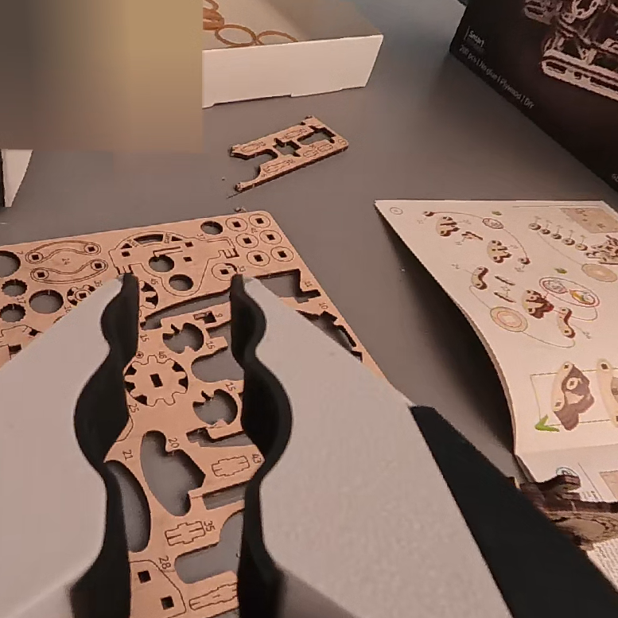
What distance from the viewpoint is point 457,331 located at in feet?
0.97

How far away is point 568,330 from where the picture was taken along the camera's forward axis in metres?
0.29

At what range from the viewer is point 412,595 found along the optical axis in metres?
0.07

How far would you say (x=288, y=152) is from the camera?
0.36 meters

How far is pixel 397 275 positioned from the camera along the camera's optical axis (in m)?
0.31

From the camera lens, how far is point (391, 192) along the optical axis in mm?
356

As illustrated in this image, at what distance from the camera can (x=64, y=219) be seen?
276mm

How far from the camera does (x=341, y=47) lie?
1.282ft

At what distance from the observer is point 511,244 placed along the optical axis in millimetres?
335

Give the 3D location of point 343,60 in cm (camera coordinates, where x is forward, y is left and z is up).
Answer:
(39.9, -1.6, 14.8)
